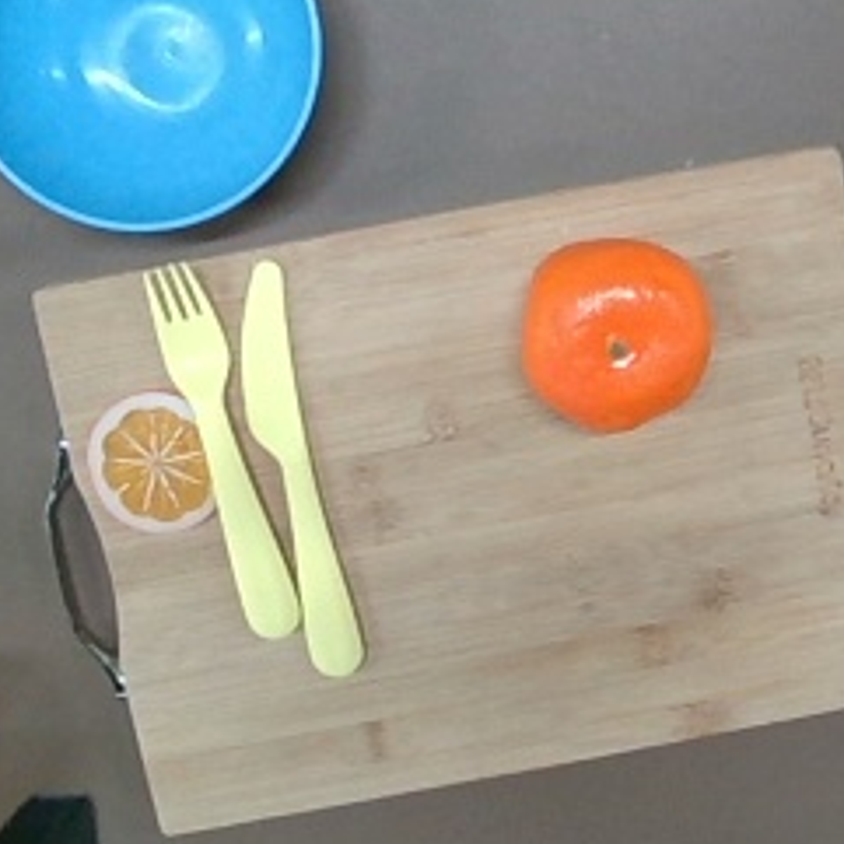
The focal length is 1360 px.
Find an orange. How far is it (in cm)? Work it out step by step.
Pixel: (621, 306)
Opposite edges: (618, 239), (618, 429)
Apparent size = 429 - 239 = 190 px
Physical size ≈ 7.1 cm
Distance from the camera = focal length × physical size / apparent size = 1360 × 7.1 / 190 = 50.8 cm
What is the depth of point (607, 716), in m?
0.574
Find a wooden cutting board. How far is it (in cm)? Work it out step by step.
Pixel: (572, 593)
Opposite edges: (435, 217), (534, 765)
Apparent size = √((534 - 435)² + (765 - 217)²) = 557 px
Physical size ≈ 23.5 cm
Distance from the camera = focal length × physical size / apparent size = 1360 × 23.5 / 557 = 57.4 cm
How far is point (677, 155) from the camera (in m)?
0.561
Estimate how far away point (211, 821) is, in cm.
57.1
